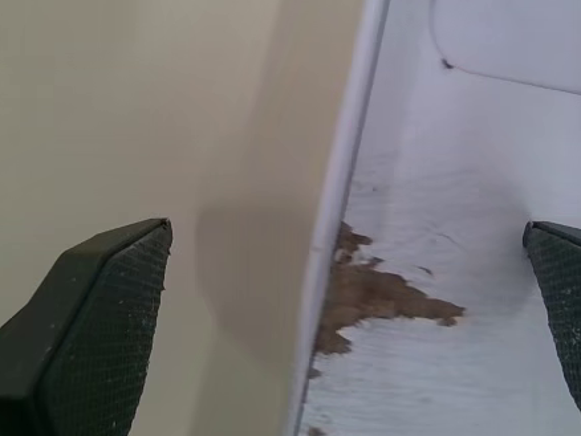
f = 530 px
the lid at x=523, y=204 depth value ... 102 millimetres.
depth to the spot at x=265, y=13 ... 111 millimetres.
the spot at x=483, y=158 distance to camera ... 102 millimetres.
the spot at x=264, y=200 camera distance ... 107 millimetres.
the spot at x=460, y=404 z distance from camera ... 103 millimetres.
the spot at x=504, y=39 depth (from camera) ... 101 millimetres.
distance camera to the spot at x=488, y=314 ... 103 millimetres.
